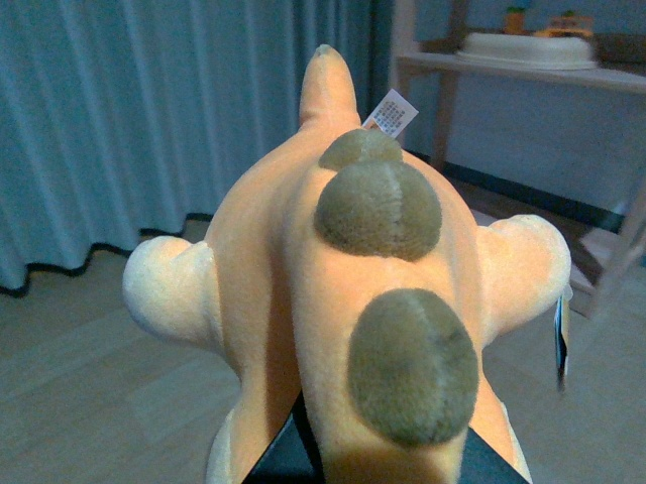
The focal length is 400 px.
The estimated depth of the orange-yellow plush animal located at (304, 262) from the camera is 7.3 centimetres.
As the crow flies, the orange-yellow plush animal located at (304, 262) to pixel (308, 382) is 2.1 centimetres.
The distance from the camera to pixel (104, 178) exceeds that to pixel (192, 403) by 35.1 centimetres.
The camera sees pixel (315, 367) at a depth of 6.3 centimetres.
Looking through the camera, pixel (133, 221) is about 117.5 centimetres away.
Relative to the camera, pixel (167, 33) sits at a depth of 100.4 centimetres.
